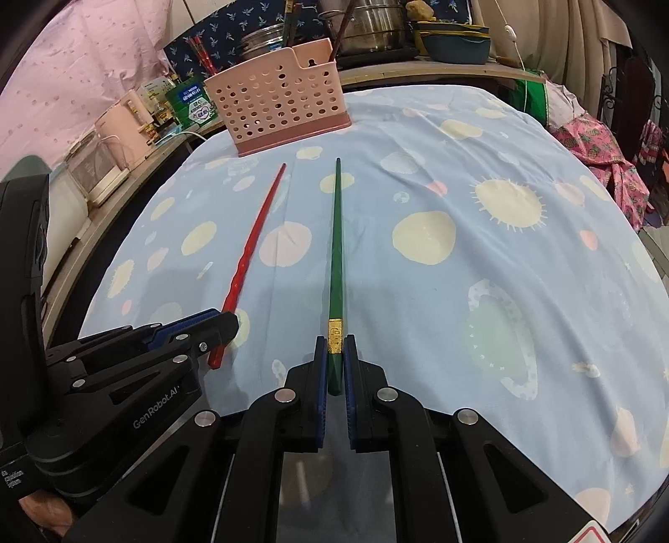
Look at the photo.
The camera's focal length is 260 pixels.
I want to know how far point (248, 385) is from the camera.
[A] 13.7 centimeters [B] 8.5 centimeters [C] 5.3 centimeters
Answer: [A] 13.7 centimeters
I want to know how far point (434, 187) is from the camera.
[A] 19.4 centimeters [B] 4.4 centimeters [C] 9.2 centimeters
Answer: [A] 19.4 centimeters
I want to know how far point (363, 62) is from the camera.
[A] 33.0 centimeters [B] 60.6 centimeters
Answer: [B] 60.6 centimeters
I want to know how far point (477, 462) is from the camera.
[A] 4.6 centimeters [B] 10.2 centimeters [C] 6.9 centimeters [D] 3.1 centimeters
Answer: [A] 4.6 centimeters
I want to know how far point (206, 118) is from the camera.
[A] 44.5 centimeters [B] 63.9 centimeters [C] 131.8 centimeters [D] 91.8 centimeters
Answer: [B] 63.9 centimeters
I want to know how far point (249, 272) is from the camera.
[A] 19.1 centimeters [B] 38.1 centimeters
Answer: [A] 19.1 centimeters
